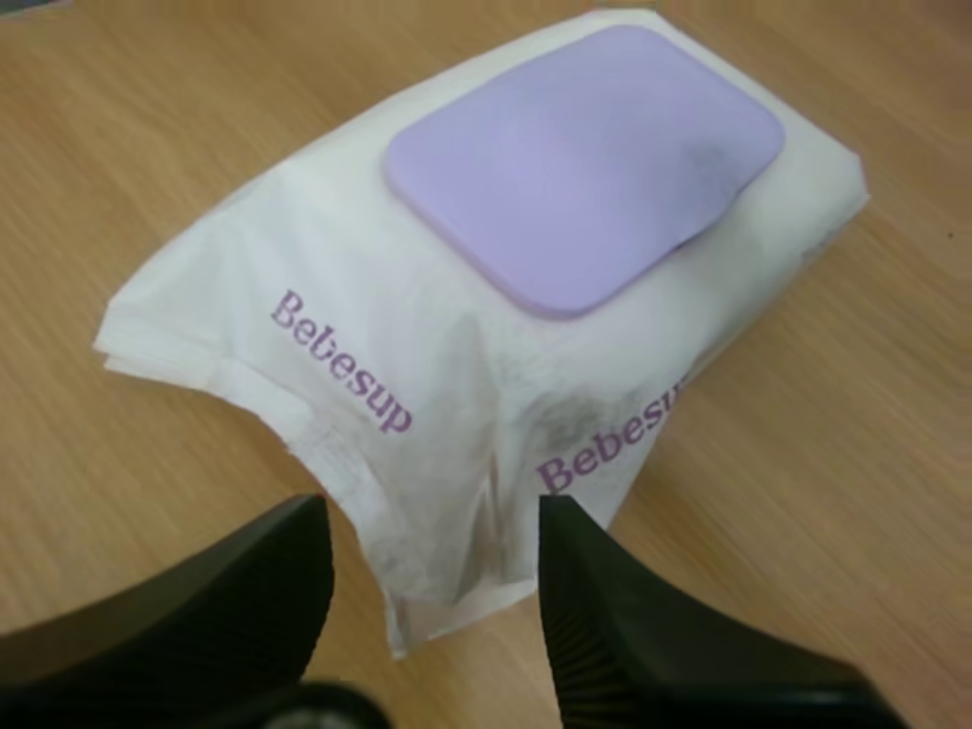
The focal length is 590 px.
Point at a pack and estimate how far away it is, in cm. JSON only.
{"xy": [456, 378], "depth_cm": 12.8}
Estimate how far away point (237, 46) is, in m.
0.253
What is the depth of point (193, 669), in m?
0.064
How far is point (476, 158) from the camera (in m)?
0.144
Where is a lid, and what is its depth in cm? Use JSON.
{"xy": [583, 161], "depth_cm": 14.9}
